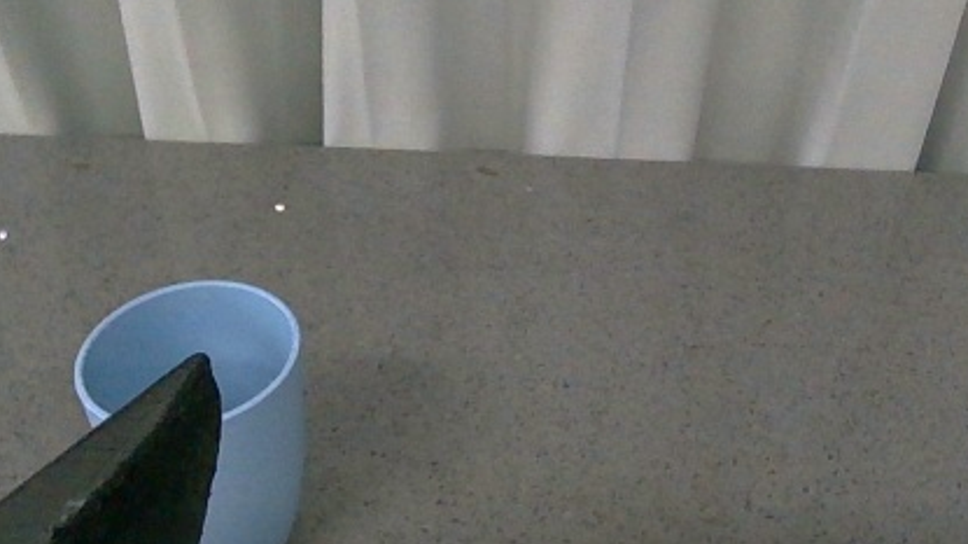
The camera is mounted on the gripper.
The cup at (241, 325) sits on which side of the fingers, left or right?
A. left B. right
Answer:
A
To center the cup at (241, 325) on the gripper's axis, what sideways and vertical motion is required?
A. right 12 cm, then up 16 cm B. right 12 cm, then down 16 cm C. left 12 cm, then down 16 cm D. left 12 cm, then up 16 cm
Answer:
C
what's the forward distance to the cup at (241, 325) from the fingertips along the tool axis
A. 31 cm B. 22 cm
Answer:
B
